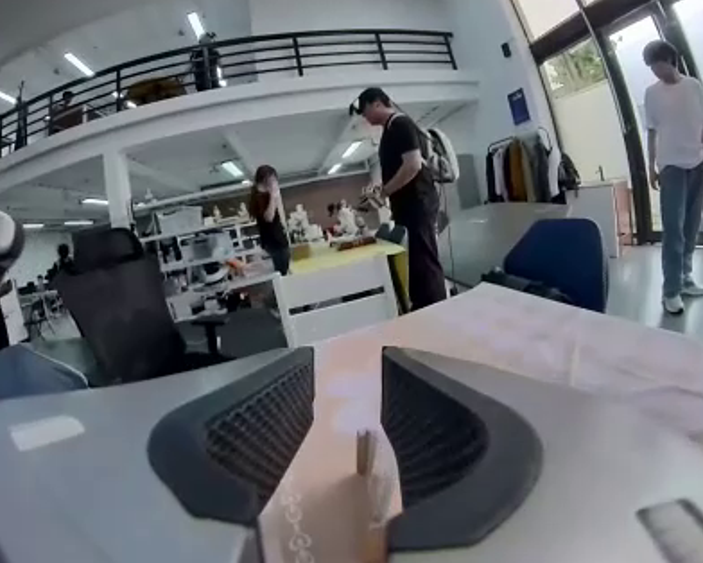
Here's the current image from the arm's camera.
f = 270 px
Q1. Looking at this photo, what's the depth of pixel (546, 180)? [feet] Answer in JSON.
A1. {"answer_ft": 8.4}

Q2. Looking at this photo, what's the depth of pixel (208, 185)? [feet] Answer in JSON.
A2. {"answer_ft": 21.7}

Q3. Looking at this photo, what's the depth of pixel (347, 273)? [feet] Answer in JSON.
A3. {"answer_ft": 2.8}

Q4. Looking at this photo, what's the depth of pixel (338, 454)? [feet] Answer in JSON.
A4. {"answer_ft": 1.0}

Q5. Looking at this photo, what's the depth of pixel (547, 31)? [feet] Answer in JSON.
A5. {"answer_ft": 6.6}

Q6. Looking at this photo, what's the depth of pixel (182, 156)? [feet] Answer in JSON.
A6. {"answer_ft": 13.9}

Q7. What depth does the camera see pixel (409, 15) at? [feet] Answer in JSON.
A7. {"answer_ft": 10.3}

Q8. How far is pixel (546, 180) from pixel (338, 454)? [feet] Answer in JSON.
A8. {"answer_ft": 11.2}

